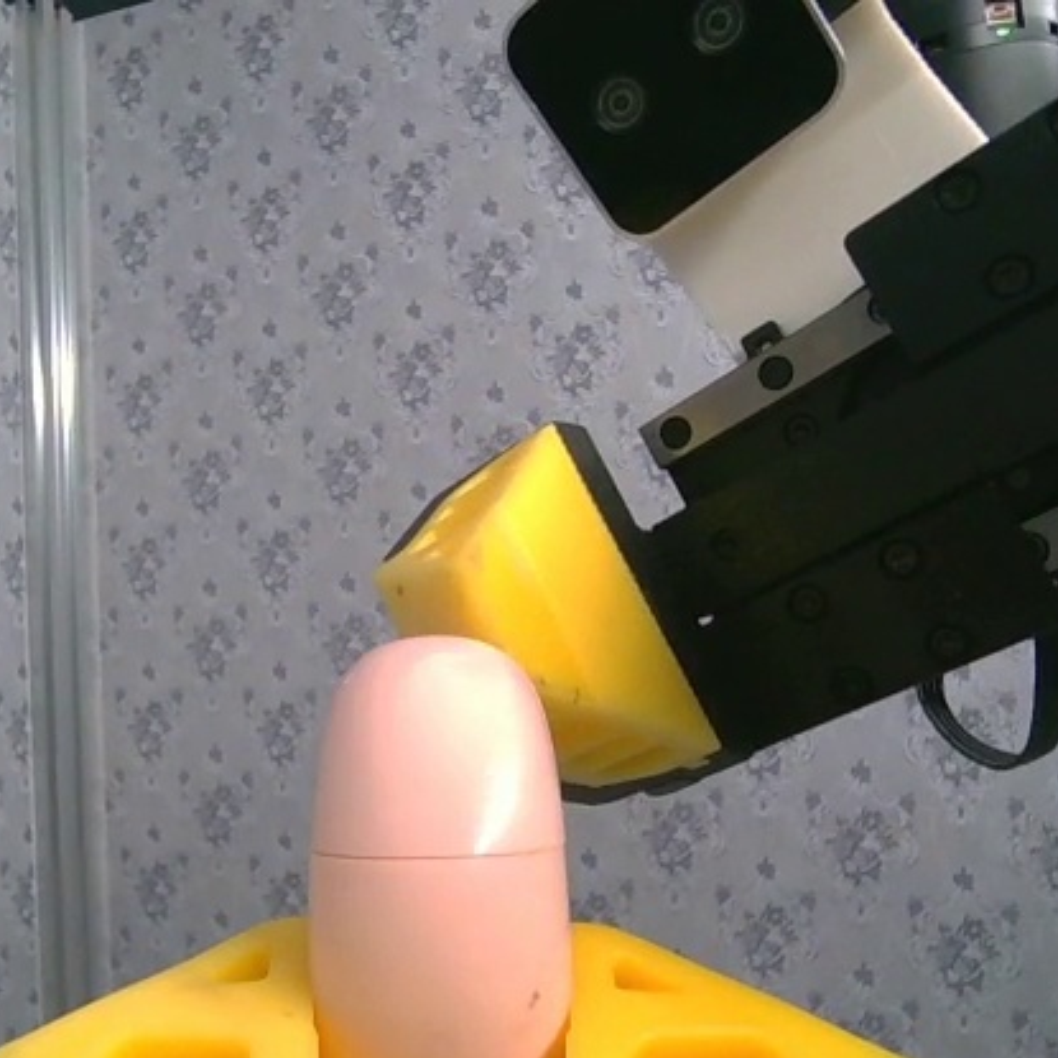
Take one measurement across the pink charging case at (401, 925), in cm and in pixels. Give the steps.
Actual span ≈ 1.9 cm
Opposite edges: (309, 925), (569, 925)
Span in the image = 569 - 309 = 260 px
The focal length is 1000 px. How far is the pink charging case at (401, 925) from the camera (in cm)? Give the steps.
Depth = focal length · actual span / span in the image = 1000 · 1.9 / 260 = 7.3 cm
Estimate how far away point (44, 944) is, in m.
0.800
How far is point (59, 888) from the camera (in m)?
0.799
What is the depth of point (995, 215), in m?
0.144
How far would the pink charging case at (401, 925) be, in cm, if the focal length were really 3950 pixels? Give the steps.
Depth = focal length · actual span / span in the image = 3950 · 1.9 / 260 = 28.9 cm
